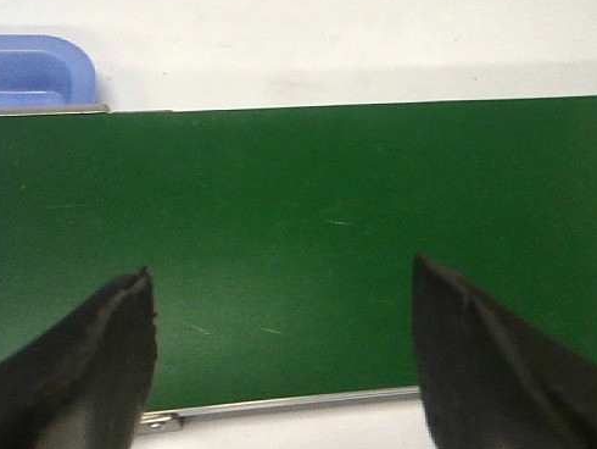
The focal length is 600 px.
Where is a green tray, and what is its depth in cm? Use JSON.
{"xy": [278, 222], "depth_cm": 29.9}
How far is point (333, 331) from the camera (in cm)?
27.8
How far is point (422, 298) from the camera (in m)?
0.12
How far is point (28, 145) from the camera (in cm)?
30.4
